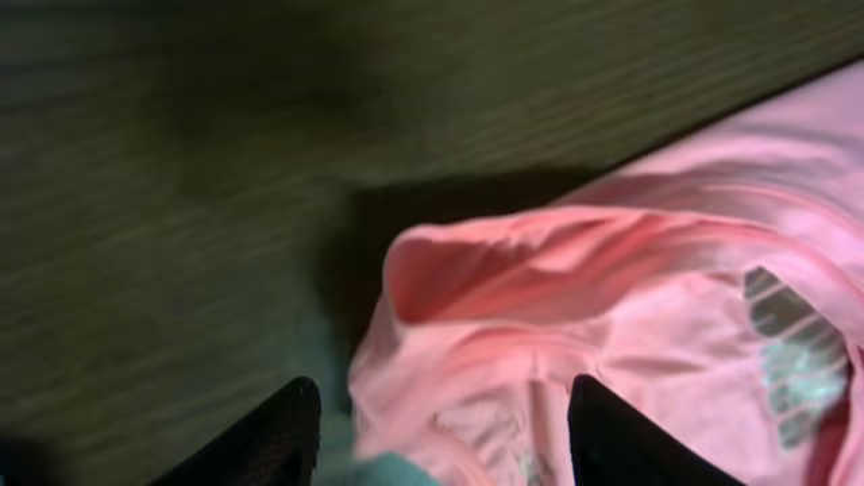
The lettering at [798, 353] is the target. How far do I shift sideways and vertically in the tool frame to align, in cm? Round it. The gripper should go 20 cm right and 9 cm down.
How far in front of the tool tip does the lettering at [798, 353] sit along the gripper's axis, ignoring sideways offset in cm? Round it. Estimated 12 cm.
